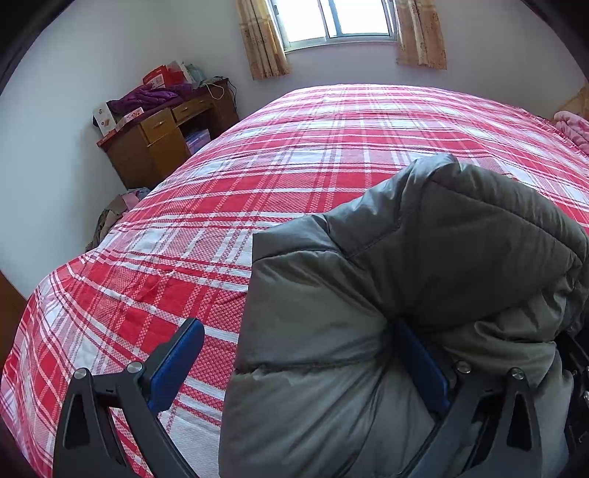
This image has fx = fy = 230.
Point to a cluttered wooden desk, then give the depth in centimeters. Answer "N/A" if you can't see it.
x=158, y=143, 111.6 cm

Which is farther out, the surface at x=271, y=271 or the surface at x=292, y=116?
the surface at x=292, y=116

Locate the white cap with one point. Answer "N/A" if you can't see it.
N/A

